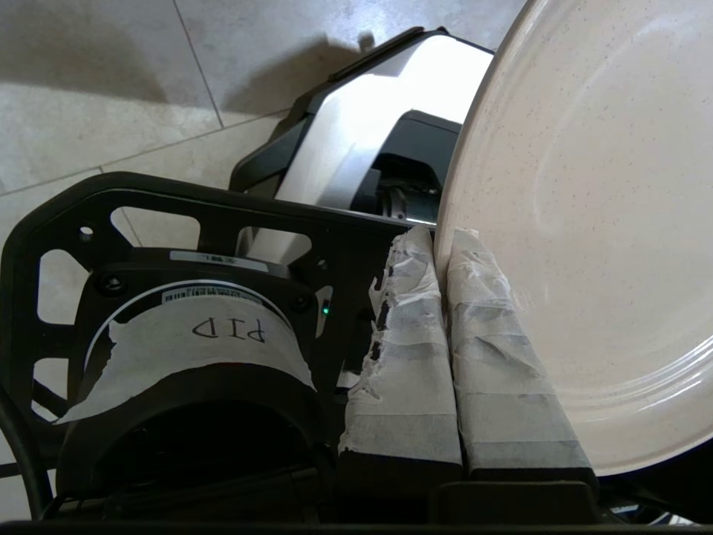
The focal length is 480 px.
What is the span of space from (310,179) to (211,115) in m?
0.278

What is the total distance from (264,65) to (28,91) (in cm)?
30.9

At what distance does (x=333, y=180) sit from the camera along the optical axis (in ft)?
1.870

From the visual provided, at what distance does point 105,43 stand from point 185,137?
0.152m

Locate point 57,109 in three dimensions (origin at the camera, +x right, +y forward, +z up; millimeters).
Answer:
(-403, 688, 214)

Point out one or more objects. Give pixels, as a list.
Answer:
- cream plate (657,224)

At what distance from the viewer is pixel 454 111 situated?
22.91 inches

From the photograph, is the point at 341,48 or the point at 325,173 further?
the point at 341,48

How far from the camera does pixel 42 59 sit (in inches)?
26.01

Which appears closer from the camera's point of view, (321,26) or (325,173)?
(325,173)

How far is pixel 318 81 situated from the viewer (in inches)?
30.60

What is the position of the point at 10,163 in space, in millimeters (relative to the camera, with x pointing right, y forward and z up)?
(-469, 696, 141)

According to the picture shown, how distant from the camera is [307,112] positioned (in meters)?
0.559

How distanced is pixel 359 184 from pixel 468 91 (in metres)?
0.173

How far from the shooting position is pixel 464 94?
1.891ft

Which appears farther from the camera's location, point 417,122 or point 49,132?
point 49,132

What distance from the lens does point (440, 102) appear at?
570 millimetres

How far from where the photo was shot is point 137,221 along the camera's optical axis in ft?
2.574
